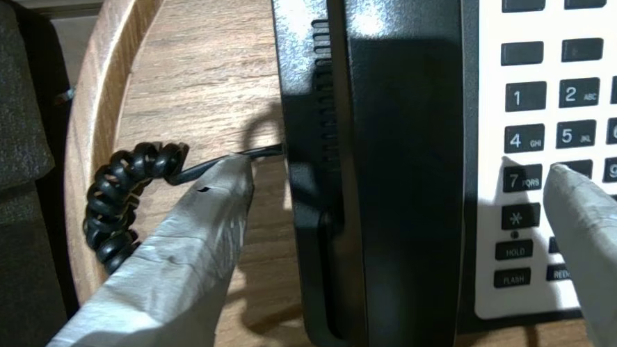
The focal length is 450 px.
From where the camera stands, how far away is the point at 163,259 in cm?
10.1

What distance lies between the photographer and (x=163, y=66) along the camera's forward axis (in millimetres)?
200

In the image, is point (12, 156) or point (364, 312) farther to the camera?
point (12, 156)

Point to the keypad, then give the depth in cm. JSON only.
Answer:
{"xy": [568, 133], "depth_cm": 15.7}

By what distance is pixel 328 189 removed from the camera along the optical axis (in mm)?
162

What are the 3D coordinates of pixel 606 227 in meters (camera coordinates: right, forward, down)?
(0.075, 0.105, 0.014)

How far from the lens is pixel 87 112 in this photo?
0.20m

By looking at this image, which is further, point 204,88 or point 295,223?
point 204,88

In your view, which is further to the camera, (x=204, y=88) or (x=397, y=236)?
(x=204, y=88)

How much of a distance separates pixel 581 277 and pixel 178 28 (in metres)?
0.18

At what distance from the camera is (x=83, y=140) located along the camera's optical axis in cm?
19.6

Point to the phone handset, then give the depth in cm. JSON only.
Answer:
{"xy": [397, 147], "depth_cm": 12.2}

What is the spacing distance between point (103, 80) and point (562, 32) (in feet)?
0.59

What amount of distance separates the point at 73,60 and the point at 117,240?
0.71 m

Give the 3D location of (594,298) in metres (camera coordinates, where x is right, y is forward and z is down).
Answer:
(0.070, 0.100, 0.030)

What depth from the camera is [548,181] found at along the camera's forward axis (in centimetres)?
14.1

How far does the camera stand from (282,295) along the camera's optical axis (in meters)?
0.21

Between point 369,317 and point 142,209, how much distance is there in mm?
117

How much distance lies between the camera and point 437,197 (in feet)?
0.41
